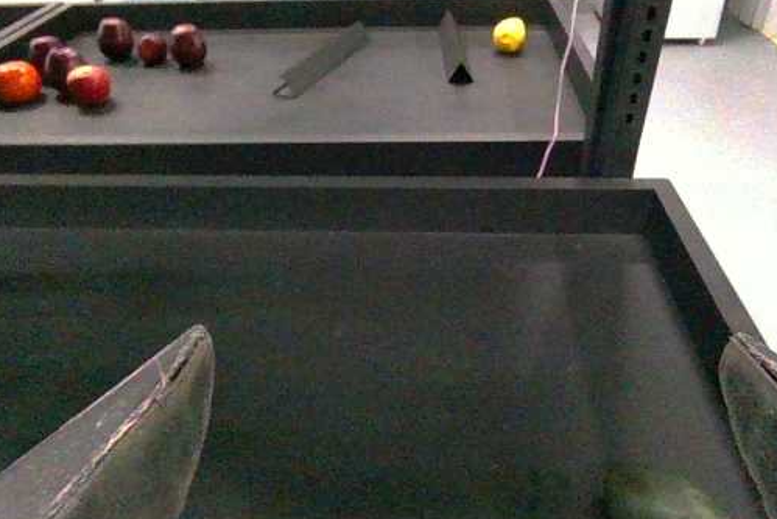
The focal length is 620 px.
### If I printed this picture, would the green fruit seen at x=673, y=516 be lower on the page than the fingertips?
Yes.

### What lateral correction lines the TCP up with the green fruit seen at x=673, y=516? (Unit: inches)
6.9 inches right.

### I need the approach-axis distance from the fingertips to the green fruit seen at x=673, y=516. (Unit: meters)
About 0.197 meters.

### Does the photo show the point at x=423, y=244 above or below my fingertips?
Above.

